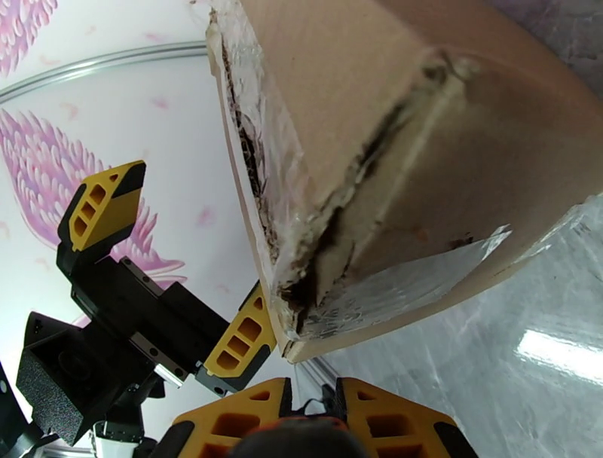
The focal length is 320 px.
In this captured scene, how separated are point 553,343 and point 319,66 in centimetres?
21.0

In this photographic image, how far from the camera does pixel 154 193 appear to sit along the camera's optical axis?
2.126 ft

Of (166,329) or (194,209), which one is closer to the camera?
(166,329)

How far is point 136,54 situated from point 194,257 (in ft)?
1.69

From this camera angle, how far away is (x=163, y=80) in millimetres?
621

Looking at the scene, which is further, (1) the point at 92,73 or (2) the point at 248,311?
(1) the point at 92,73

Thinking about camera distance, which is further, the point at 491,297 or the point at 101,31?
the point at 101,31

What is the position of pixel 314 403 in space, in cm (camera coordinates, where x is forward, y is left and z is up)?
(53.6, -0.6, -32.4)

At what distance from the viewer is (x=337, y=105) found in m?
0.05

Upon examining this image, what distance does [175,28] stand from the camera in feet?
1.73

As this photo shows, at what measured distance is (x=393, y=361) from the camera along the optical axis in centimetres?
34.2

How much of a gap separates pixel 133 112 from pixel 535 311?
2.587 ft

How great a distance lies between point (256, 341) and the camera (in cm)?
15.2

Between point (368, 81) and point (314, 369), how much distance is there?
2.163 ft

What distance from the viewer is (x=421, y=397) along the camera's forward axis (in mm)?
294

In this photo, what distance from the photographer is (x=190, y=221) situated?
26.81 inches

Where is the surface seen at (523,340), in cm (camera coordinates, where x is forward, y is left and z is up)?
(17.4, -14.9, -7.6)

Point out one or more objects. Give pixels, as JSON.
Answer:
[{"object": "tape", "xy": [399, 289]}, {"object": "orange cutter", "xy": [301, 440]}, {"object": "box", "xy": [422, 112]}]
